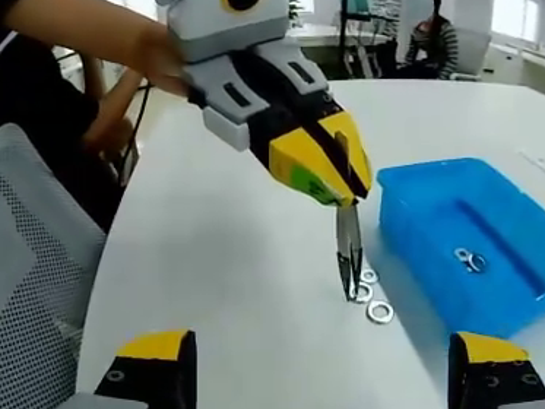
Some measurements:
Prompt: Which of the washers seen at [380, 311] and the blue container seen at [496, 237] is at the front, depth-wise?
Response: the washers

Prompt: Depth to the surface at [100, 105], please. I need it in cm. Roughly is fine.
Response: 78 cm

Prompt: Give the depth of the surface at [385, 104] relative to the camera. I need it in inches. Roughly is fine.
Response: 22 in

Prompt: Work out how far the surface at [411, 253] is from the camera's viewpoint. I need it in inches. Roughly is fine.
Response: 9 in

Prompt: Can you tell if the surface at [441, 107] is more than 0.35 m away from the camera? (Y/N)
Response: Y

